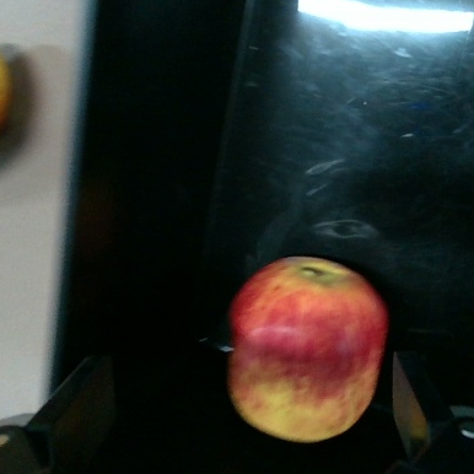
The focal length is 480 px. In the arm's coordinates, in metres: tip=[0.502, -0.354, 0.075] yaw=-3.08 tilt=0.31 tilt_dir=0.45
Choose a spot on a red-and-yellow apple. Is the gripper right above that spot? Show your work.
Red-and-yellow apple: at (307, 345)
Spot straight below the gripper: (274, 335)
Error right in the image ≈ 0.013 m
Error up in the image ≈ -0.003 m
Image right, in the arm's axes = (cos(yaw), sin(yaw)) = (cos(-3.08), sin(-3.08)) = (-0.998, -0.062)
Image up, in the arm's axes = (-sin(yaw), cos(yaw)) = (0.062, -0.998)
Move = error right × image right + error up × image up = 0.013 × (-0.998, -0.062) + (-0.003) × (0.062, -0.998) = (-0.013, 0.002) m
Goal = tip + move = (0.502, -0.354) + (-0.013, 0.002) = (0.489, -0.352) m
Length of the move = √((-0.013)² + 0.002²) = 0.013 m
Lined up (within 0.02 m)? 0.013 < 0.02, so yes
